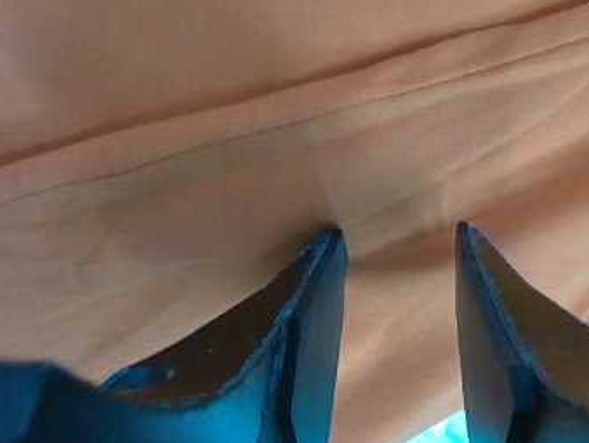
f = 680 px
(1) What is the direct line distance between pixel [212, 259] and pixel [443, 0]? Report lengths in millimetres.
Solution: 72 millimetres
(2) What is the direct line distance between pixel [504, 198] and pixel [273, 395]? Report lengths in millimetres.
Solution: 100 millimetres
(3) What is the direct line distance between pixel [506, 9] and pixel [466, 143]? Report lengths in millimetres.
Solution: 31 millimetres
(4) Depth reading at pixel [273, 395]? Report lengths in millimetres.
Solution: 80 millimetres
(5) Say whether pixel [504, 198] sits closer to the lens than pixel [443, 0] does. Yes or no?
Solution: no
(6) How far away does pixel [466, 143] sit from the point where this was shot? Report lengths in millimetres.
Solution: 150 millimetres
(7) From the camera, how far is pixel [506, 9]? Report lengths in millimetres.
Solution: 137 millimetres
